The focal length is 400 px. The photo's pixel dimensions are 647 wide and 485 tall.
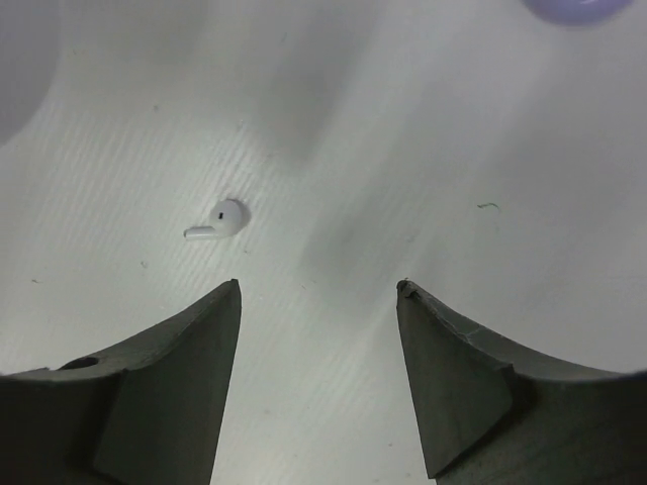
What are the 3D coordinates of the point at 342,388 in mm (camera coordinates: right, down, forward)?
(10, 77, 209)

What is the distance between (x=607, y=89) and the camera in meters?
0.167

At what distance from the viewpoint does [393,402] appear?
0.207m

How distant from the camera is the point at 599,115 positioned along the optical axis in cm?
17.0

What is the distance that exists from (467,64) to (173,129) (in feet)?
0.458

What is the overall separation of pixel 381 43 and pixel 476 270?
0.370 ft

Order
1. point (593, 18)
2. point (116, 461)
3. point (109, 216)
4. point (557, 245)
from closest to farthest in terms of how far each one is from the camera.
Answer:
point (116, 461) → point (593, 18) → point (557, 245) → point (109, 216)

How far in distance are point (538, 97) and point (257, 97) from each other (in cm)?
12.6

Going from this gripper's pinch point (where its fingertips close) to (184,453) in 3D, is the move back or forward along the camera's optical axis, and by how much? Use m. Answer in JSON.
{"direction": "back", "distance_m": 0.060}

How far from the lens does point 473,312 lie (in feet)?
0.634

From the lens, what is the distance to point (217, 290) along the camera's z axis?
131 millimetres

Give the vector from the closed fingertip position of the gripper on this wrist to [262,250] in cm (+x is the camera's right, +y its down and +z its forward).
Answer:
(-2.9, -1.4, 4.9)

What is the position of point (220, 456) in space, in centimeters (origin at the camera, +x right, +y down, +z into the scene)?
(-5.9, 12.3, 22.6)

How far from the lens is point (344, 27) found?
0.174 m

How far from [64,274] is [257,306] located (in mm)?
109

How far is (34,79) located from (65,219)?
2.78 inches

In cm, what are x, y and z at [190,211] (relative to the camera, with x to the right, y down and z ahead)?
(-6.7, -1.6, 19.9)

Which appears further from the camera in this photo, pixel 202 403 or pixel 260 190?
pixel 260 190

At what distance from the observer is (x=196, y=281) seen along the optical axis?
206 mm

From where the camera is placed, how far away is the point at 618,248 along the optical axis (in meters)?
0.180

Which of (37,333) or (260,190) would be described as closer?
(260,190)

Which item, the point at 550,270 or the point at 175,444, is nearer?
the point at 175,444

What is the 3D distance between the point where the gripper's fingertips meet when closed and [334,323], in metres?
0.058

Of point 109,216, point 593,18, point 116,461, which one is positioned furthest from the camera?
point 109,216

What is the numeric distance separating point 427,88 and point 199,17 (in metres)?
0.109

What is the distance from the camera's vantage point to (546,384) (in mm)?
52

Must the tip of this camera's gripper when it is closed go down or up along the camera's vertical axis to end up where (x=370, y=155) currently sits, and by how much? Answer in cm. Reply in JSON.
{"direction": "up", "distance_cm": 5.8}
